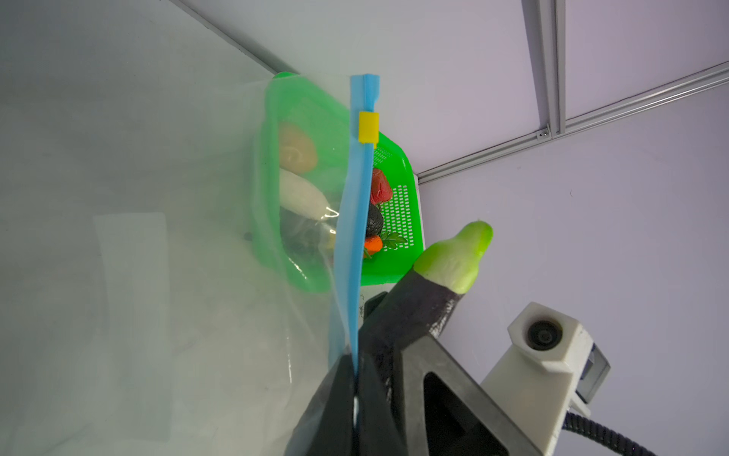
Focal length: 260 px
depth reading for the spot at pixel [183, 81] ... 317 mm
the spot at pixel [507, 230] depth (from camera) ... 733 mm
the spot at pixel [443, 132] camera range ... 670 mm
